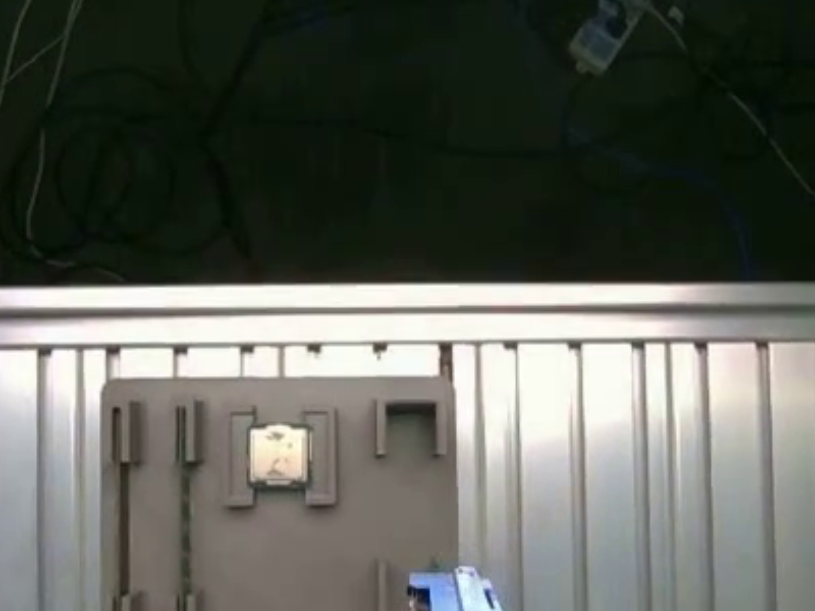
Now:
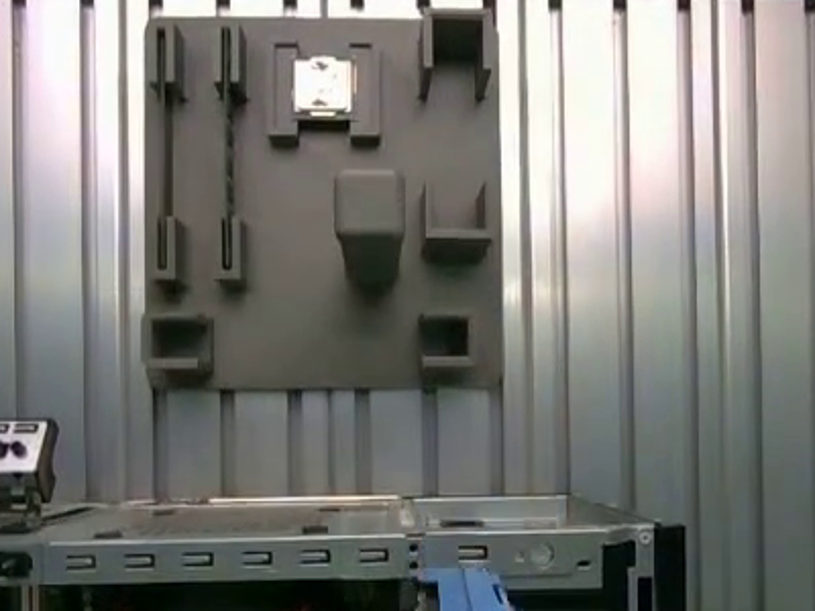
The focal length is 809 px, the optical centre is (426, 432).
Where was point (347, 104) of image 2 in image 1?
[302, 473]
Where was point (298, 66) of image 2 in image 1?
[254, 434]
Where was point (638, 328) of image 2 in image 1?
out of view
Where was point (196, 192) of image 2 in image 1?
[152, 555]
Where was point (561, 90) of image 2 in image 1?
[517, 439]
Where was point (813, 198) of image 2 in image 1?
[768, 539]
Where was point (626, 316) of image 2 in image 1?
out of view
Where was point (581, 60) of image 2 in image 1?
[537, 408]
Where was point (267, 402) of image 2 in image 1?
out of view
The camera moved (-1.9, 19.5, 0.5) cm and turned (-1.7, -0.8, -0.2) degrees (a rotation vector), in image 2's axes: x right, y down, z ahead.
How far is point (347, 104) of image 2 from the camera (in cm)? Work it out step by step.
Same point in image 1: (302, 473)
Lens distortion: small
Without the rotation = (302, 473) rotated by (1.7, 0.8, 0.2) degrees = (314, 448)
Parallax in y = 448 - 104 = 344 px
Pixels from centre = 448 - 432 = 16 px
Depth = (focal length * move down - pixels from centre * move ahead) / parallax = (809 * 19.5 - 16 * 0.5) / 344 = (15775.5 - 8) / 344 = 15767.5 / 344 = 45.8 cm
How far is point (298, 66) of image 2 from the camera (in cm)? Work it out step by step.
Same point in image 1: (254, 434)
Lens distortion: small
Without the rotation = (254, 434) rotated by (1.7, 0.8, 0.2) degrees = (266, 409)
Parallax in y = 409 - 66 = 343 px
Pixels from centre = 409 - 432 = -23 px
Depth = (focal length * move down - pixels from centre * move ahead) / parallax = (809 * 19.5 - (-23) * 0.5) / 343 = (15775.5 - (-11.5)) / 343 = 15787 / 343 = 46.0 cm
